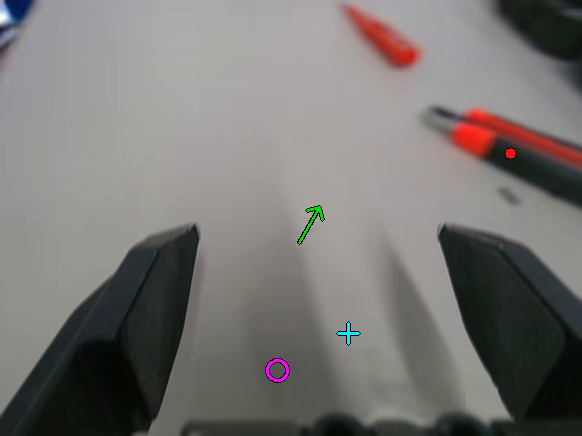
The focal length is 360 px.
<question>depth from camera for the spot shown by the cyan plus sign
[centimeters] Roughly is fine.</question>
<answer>Roughly 11 centimetres.</answer>
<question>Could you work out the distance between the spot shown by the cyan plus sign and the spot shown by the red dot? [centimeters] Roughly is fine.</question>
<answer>Roughly 12 centimetres.</answer>
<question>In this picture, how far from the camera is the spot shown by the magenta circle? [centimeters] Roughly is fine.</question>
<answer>Roughly 10 centimetres.</answer>
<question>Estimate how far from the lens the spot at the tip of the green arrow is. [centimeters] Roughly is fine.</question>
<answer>Roughly 14 centimetres.</answer>
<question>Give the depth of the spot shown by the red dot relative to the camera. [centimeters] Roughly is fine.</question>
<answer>Roughly 16 centimetres.</answer>
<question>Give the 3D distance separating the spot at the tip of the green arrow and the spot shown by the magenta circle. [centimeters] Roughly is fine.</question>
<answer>Roughly 6 centimetres.</answer>
